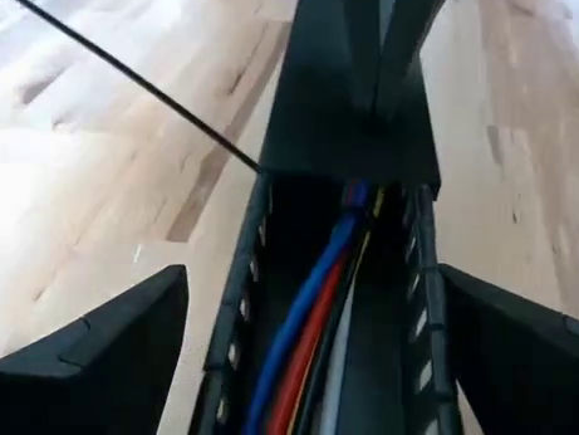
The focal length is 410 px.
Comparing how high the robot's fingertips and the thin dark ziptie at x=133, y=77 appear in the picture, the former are lower.
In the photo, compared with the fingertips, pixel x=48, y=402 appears lower.
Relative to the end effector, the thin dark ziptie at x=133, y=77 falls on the left.
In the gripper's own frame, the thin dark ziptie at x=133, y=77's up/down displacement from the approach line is 4.9 cm up.
